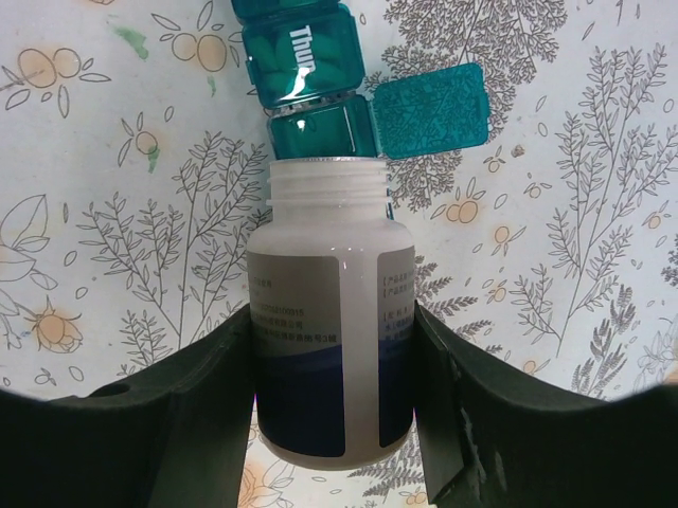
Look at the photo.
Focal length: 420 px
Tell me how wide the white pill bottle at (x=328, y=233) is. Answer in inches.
2 in
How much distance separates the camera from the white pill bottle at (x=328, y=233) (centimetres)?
11 cm
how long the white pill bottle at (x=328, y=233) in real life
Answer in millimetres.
85 mm
